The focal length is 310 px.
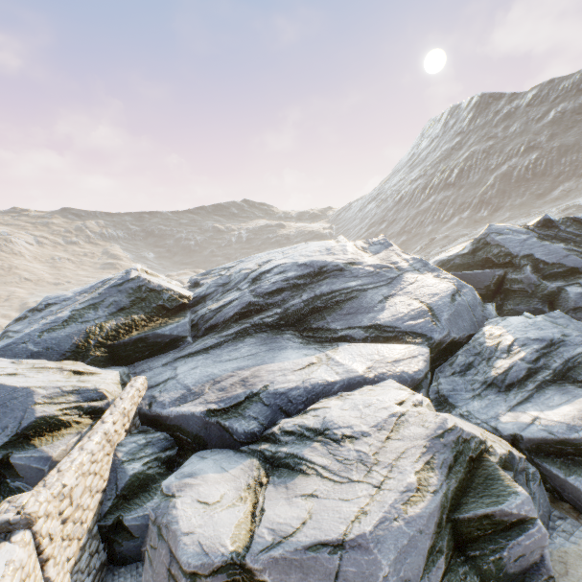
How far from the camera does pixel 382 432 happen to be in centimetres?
631

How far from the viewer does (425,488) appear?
4.93m

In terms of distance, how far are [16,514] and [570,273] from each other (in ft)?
67.4

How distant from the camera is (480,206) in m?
72.0

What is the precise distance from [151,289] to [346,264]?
10032mm

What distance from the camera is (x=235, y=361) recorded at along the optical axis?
37.8 ft

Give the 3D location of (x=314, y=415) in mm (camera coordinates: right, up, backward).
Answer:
(608, -3180, -7783)

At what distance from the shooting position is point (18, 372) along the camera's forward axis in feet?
30.8

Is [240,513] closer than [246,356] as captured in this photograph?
Yes

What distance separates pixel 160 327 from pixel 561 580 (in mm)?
14587

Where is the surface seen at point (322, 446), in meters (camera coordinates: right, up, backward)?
(0.68, -3.34, -6.56)

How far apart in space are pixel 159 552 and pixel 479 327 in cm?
1295

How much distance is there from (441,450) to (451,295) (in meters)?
8.73

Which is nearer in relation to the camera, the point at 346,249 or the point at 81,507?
the point at 81,507

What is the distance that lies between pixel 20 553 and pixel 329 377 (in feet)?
23.6

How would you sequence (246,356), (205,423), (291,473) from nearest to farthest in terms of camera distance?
(291,473) → (205,423) → (246,356)

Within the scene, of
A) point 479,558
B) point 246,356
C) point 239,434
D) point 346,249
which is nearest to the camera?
point 479,558

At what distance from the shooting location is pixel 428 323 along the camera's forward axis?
37.8 feet

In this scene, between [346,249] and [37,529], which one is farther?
[346,249]

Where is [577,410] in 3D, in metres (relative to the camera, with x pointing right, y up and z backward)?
(7.76, -3.25, -8.25)

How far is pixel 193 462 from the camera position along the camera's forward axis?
8.19 metres

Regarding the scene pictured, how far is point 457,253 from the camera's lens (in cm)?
2031

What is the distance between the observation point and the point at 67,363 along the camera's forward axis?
1165cm
